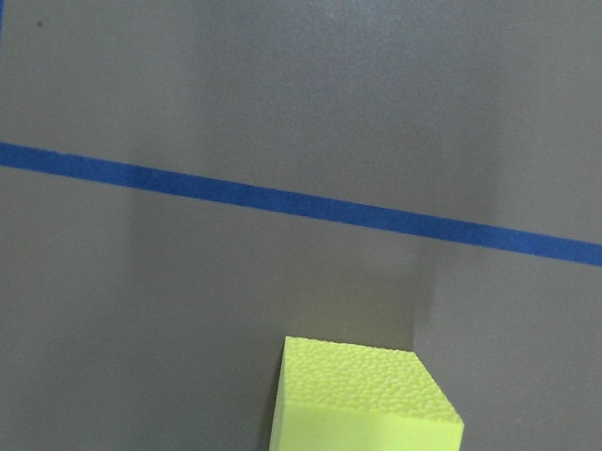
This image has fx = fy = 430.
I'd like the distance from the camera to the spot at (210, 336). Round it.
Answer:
From where the picture was taken, the spot at (210, 336) is about 8 inches away.
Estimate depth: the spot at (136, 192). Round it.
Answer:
From the viewpoint of this photo, the spot at (136, 192) is 8 inches away.
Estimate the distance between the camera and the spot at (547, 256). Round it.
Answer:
From where the picture was taken, the spot at (547, 256) is about 8 inches away.
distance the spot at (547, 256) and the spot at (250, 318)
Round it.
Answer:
distance from the spot at (547, 256) to the spot at (250, 318) is roughly 6 inches
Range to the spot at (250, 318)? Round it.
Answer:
The estimated depth of the spot at (250, 318) from the camera is 8 inches.
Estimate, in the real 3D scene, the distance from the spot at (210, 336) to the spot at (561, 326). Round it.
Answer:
The distance of the spot at (210, 336) from the spot at (561, 326) is about 6 inches.
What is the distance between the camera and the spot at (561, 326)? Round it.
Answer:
The spot at (561, 326) sits 8 inches from the camera.
